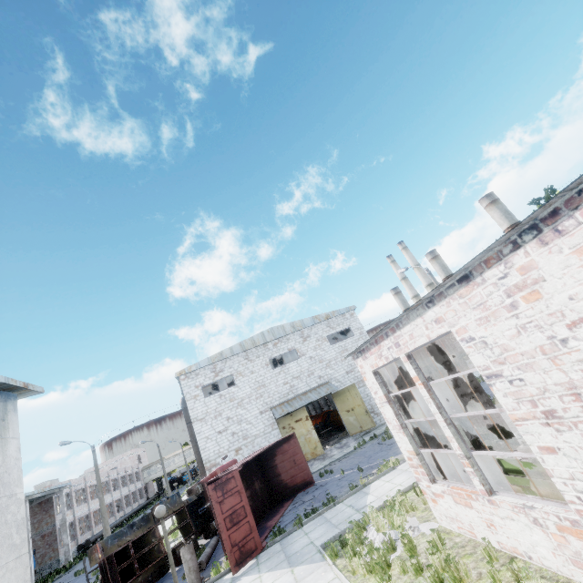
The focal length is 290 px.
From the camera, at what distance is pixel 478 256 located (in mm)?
4332

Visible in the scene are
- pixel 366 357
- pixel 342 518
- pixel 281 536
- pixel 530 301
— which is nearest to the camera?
pixel 530 301

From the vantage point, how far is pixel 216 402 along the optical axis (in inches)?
997

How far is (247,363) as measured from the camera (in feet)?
89.5

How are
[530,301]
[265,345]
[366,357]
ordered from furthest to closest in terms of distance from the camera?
[265,345]
[366,357]
[530,301]

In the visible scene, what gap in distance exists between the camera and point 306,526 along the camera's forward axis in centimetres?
1204

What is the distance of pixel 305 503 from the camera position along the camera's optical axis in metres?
15.1

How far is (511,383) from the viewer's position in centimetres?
472

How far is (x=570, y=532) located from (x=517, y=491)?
7.69ft

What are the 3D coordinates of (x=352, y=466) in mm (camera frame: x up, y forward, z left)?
(-10565, 17562, -3705)

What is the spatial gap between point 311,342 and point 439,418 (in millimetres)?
22815

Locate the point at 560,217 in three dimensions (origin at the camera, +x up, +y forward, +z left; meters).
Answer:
(0.89, 3.49, -3.22)

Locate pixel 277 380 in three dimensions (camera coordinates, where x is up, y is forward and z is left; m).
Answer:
(-8.23, 27.02, 1.31)

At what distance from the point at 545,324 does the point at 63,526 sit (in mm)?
50248

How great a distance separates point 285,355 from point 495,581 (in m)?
32.6

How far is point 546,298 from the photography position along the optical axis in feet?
12.8

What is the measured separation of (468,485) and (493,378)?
11.6ft

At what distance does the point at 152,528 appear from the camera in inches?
585

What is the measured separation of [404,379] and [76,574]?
3419 cm

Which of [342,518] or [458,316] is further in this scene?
[342,518]

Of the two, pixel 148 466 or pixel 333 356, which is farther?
pixel 148 466

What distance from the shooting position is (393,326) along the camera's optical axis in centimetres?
713

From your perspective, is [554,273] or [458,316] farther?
[458,316]
